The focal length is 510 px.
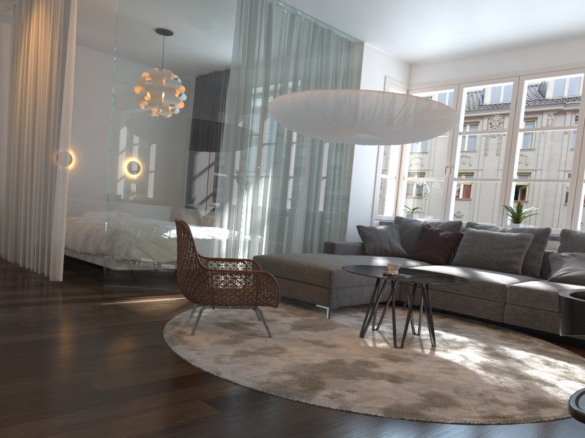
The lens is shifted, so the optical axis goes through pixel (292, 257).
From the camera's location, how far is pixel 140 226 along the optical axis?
4.02 m

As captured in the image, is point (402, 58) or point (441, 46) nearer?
point (441, 46)

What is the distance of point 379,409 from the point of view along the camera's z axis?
218 cm

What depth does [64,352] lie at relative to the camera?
262 cm

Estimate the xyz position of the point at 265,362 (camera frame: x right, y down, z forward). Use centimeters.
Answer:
(-15, 57, 272)

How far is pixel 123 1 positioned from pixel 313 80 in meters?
2.07

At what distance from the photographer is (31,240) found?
487cm

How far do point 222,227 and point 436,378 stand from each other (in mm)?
2533

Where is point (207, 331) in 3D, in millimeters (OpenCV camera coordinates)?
(-550, 485, 3273)

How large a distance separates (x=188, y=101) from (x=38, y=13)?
6.49ft

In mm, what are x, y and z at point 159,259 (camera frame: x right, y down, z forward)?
(-1098, 19, 4178)

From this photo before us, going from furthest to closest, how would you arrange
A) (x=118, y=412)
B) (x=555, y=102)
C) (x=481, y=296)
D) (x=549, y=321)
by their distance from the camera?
(x=555, y=102) → (x=481, y=296) → (x=549, y=321) → (x=118, y=412)

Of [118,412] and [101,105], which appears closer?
[118,412]

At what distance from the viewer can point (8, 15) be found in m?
5.77

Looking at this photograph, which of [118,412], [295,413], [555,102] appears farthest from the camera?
[555,102]

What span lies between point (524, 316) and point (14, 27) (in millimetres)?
5721

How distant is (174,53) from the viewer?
4.05 metres

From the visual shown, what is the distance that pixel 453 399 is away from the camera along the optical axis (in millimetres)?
2395

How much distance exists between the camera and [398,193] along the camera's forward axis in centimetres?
645

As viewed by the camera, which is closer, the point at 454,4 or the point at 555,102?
the point at 454,4

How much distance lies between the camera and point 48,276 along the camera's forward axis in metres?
4.63

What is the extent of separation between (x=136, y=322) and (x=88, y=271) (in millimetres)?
1998

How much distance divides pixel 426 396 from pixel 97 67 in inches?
253
